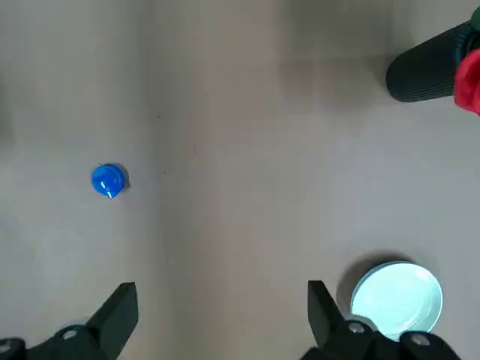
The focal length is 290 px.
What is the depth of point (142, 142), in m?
0.583
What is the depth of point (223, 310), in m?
0.642
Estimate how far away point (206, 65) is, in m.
0.560
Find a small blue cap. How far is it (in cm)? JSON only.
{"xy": [109, 178], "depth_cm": 55.8}
